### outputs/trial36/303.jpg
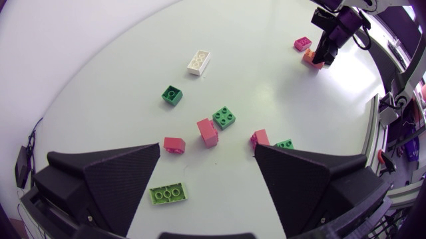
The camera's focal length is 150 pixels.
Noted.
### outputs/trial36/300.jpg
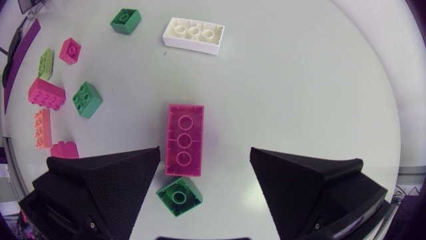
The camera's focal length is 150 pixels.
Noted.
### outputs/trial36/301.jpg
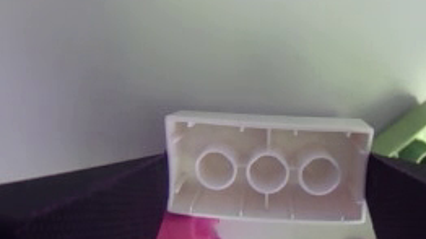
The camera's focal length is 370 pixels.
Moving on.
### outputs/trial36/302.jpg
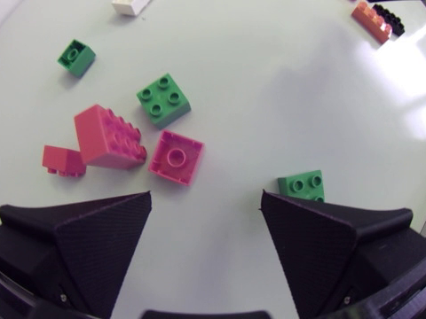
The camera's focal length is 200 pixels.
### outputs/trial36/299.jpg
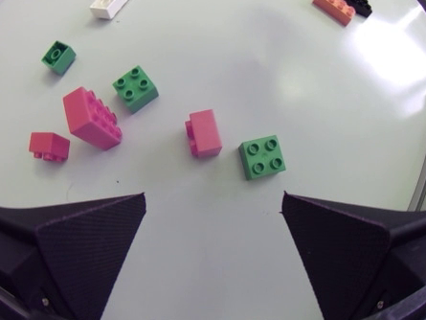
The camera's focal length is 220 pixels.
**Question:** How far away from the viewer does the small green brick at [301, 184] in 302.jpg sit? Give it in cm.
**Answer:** I'd estimate 13.7cm.

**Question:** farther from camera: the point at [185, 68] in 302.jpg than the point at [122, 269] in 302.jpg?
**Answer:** Yes

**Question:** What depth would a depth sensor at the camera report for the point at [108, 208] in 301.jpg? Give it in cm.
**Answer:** 8.0cm from the camera.

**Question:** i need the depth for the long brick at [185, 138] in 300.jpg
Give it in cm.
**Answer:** Around 13.1cm.

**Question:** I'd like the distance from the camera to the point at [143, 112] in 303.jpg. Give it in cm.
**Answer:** It's roughly 32.0cm from the lens.

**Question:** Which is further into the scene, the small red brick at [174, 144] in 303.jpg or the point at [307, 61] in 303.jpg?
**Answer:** The point at [307, 61] in 303.jpg, I'd say.

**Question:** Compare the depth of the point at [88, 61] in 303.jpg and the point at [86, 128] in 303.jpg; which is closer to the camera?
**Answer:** The point at [86, 128] in 303.jpg is closest.

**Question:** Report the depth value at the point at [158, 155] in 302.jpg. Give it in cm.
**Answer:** Its depth is about 14.5cm.

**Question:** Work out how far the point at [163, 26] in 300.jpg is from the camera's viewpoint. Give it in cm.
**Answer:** About 17.3cm.

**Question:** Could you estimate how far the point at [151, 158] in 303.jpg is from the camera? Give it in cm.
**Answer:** About 9.5cm from the camera.

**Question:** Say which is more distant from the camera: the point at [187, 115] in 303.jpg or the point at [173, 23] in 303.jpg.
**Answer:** The point at [173, 23] in 303.jpg, by depth.

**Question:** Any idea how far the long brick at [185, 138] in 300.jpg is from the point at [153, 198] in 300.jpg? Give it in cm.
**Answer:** I get 8.0cm.

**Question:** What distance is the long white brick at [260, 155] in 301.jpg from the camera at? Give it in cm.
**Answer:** Depth: 11.9cm.

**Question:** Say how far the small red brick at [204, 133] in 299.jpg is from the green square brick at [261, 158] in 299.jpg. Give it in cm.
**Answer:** They're about 5.1cm apart.

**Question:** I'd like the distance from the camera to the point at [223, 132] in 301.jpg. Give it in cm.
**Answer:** Roughly 12.4cm from the viewpoint.

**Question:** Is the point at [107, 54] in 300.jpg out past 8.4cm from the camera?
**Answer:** Yes

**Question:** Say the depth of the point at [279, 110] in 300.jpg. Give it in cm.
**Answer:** About 15.9cm.

